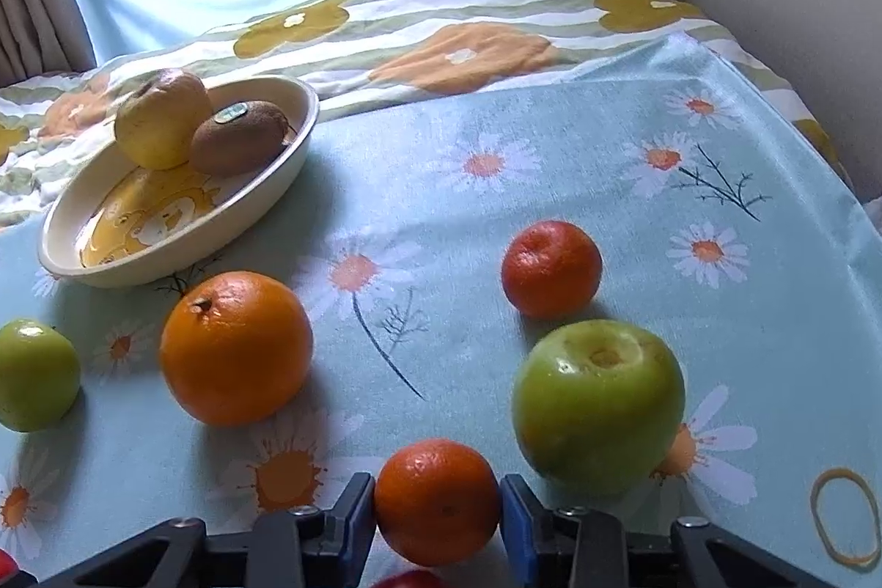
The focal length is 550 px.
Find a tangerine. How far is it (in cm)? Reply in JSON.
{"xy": [549, 266], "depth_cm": 19.3}
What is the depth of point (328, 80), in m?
0.793
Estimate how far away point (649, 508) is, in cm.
16.1
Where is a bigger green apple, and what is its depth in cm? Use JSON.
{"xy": [597, 406], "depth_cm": 13.9}
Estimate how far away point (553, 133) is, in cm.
29.0
